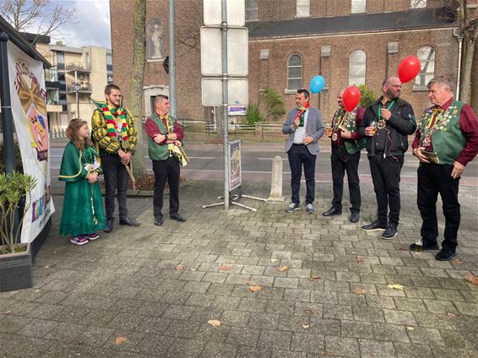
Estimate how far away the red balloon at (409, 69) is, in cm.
554.5
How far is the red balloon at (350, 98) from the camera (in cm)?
626.6
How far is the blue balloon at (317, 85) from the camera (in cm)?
744.5
